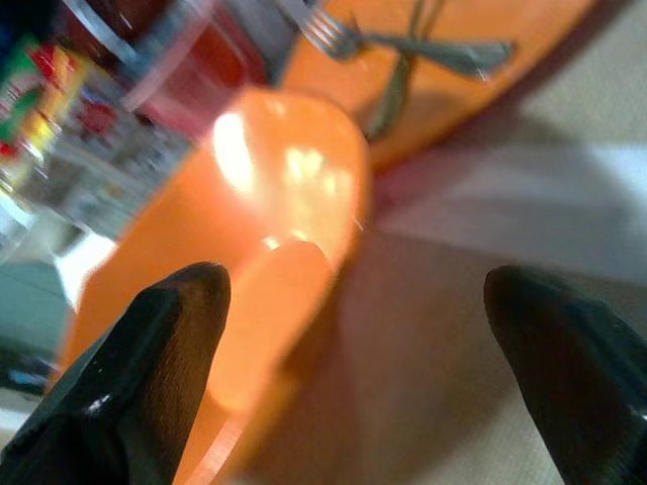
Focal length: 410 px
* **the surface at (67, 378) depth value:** 6.1 centimetres
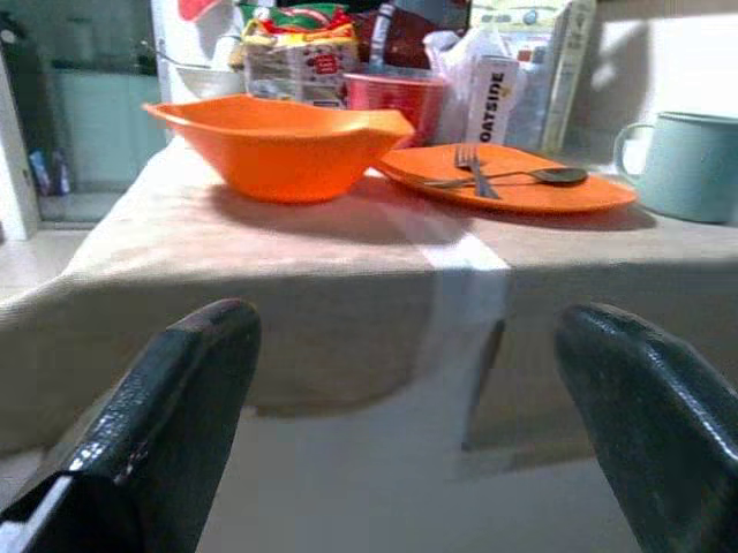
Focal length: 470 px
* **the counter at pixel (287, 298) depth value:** 24.8 centimetres
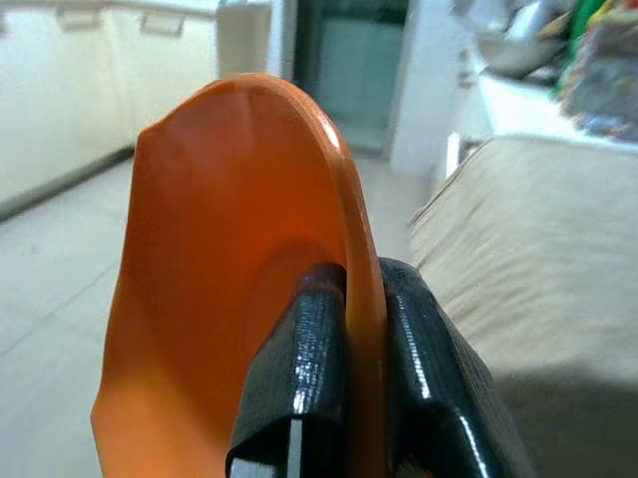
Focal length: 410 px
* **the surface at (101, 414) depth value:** 18.3 centimetres
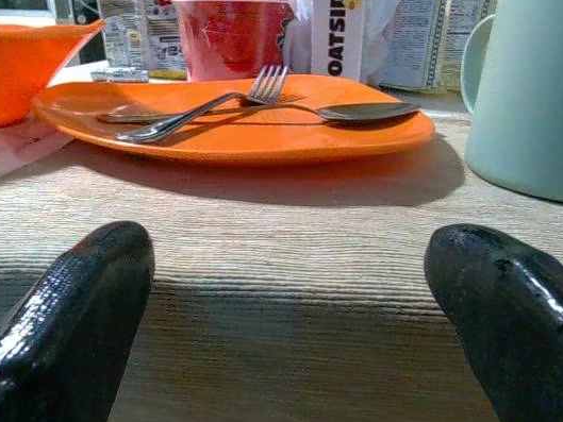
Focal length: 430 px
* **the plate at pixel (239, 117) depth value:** 26.5 centimetres
